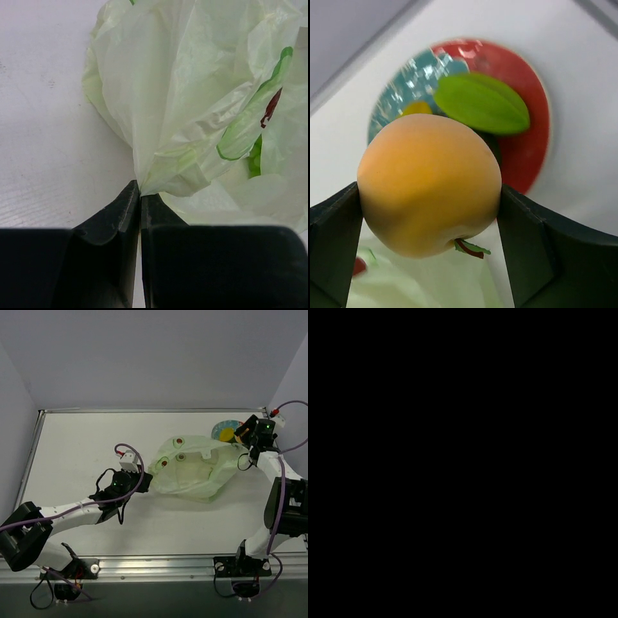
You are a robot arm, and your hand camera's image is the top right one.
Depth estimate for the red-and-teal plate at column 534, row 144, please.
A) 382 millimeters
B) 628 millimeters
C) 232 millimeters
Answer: C) 232 millimeters
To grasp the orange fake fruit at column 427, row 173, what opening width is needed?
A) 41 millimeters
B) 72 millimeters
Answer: B) 72 millimeters
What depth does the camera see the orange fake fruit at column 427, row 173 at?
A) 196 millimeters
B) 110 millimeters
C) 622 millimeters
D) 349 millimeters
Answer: B) 110 millimeters
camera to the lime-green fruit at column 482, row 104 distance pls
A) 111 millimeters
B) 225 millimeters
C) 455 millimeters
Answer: B) 225 millimeters
